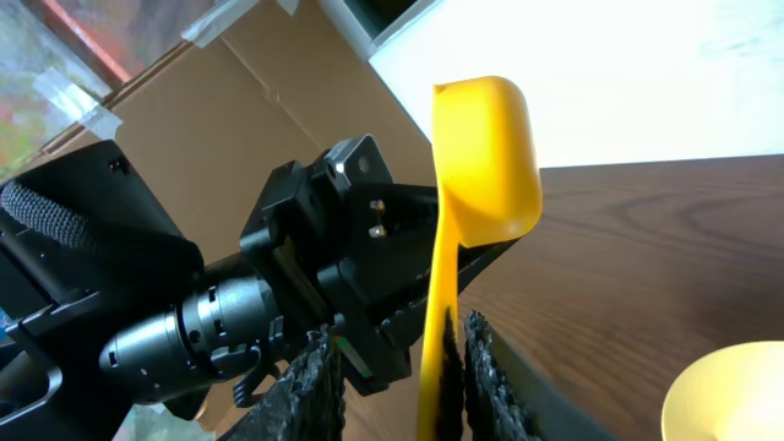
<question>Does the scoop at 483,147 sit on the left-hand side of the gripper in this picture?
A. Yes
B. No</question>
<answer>B</answer>
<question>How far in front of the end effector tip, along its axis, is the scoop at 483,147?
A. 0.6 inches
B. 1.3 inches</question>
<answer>B</answer>
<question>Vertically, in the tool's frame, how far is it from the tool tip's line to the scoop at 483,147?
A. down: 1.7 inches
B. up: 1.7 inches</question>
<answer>B</answer>
